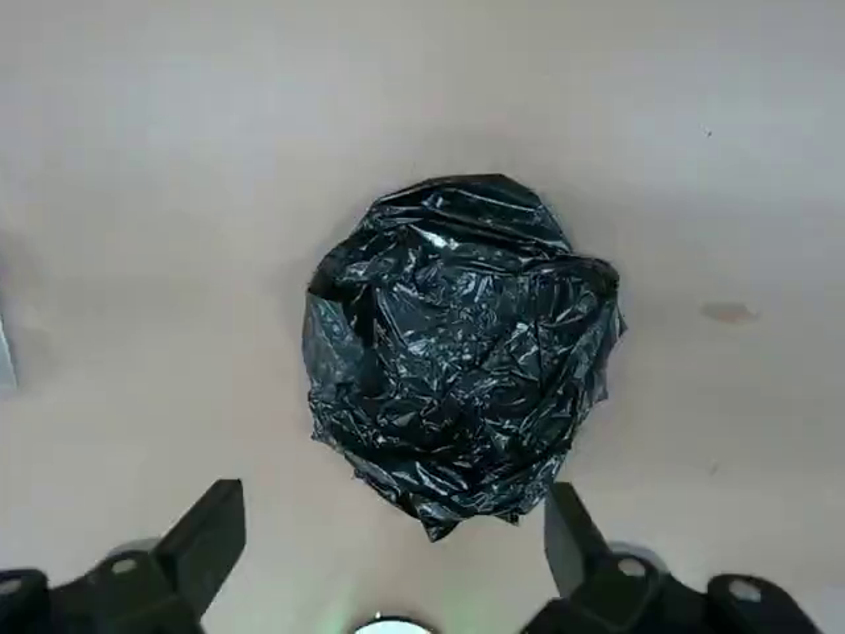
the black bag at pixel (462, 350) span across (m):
0.328
